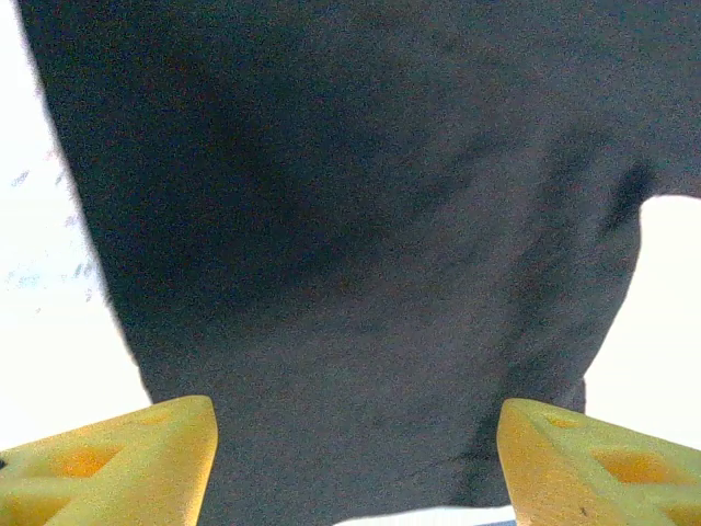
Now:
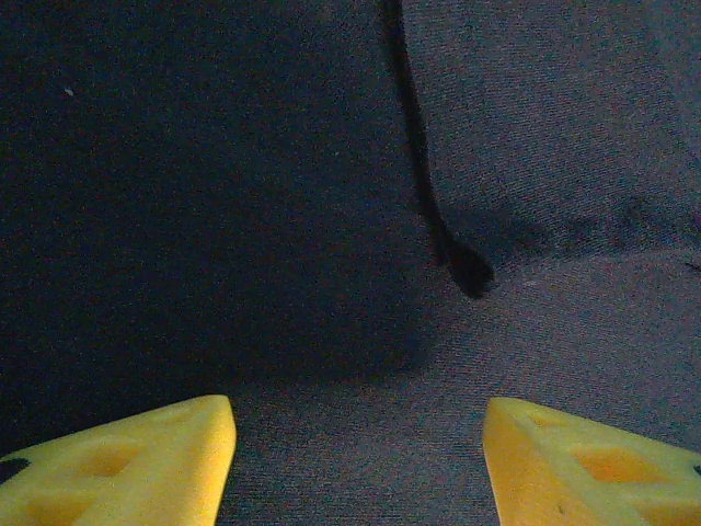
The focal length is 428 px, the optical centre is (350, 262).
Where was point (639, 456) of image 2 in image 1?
on the gripper
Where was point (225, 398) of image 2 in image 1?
on the gripper
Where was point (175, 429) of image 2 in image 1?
on the gripper
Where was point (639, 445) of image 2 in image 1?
on the gripper
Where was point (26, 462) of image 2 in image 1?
on the gripper
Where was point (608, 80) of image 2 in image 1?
out of view
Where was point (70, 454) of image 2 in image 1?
on the gripper
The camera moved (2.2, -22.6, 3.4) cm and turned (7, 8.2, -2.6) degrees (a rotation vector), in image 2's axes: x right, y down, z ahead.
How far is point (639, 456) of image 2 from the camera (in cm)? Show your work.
In image 1: it moves with the camera, so can't triangulate
Estimated depth ≈ 6.6 cm
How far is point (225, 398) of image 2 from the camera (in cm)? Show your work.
In image 1: it moves with the camera, so can't triangulate
Estimated depth ≈ 9.0 cm
